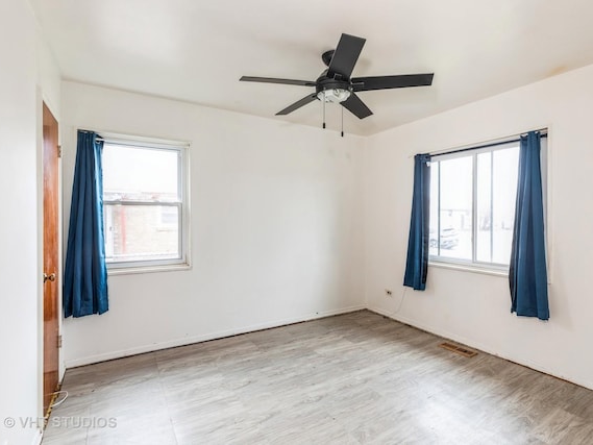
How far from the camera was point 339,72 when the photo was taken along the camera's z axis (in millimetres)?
2123

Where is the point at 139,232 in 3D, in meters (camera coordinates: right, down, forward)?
(-1.67, 0.11, 3.39)

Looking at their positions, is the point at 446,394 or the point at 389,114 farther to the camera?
the point at 389,114

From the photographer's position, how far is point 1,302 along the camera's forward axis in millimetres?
1422

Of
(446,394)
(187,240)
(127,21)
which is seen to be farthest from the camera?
(187,240)

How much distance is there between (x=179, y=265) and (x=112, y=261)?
0.66 metres

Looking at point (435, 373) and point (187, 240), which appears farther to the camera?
point (187, 240)

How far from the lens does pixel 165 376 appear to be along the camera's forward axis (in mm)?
2823

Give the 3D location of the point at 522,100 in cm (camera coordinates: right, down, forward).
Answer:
(217, -117, 299)

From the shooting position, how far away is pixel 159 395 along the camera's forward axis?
253cm

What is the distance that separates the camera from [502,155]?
10.7ft

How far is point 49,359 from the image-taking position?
7.88 feet

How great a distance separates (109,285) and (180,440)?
1760mm

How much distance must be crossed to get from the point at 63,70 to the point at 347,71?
2.47 m

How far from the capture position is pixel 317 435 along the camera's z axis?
2066 millimetres

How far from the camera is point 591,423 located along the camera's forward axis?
215 cm

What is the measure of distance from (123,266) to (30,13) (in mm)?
2193

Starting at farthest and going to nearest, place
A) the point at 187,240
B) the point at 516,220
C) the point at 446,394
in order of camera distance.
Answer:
the point at 187,240, the point at 516,220, the point at 446,394

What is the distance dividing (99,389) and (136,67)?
2.72 meters

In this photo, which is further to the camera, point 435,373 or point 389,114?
point 389,114

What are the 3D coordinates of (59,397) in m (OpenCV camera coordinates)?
(-1.85, 1.37, 2.50)

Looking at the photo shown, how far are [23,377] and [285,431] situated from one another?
60.8 inches

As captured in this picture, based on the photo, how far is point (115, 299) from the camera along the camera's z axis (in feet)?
10.4
